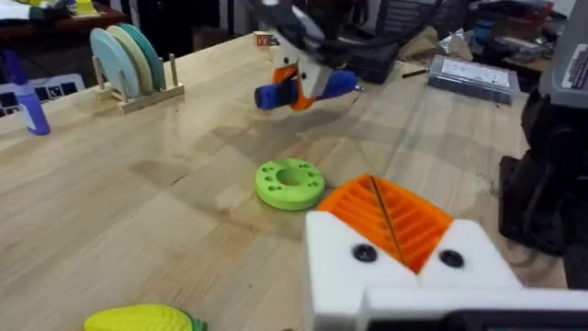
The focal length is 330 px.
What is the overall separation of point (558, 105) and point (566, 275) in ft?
0.61

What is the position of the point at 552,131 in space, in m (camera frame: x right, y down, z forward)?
(0.287, -0.041, 0.367)

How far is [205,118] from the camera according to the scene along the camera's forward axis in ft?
1.87

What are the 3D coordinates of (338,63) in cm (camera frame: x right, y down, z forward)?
(6.5, -14.4, 45.9)

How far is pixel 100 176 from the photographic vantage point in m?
0.42

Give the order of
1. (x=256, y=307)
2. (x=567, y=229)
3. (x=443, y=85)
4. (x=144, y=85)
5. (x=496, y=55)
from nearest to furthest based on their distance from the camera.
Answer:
(x=256, y=307) → (x=567, y=229) → (x=144, y=85) → (x=443, y=85) → (x=496, y=55)

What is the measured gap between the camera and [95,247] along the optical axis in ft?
1.11

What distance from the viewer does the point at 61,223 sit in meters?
0.36

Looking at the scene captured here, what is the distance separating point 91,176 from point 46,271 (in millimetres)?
145

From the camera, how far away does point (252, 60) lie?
82.4 centimetres

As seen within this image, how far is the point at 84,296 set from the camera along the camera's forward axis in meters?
0.29

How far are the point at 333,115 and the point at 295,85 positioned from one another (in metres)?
0.14

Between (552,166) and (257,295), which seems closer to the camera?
(257,295)

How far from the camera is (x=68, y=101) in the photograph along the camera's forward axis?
0.57 m

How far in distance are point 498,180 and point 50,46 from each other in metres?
1.82

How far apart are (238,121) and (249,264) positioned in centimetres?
29.6

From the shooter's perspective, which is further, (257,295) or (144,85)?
(144,85)

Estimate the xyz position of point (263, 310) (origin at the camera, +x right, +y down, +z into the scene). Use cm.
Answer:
(-2.5, 12.7, 30.2)

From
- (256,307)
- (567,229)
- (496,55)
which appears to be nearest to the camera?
(256,307)

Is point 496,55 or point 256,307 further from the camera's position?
point 496,55

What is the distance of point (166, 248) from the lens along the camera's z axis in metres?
0.34

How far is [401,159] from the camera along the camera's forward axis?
52.7 centimetres

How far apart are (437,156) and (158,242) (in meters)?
0.44
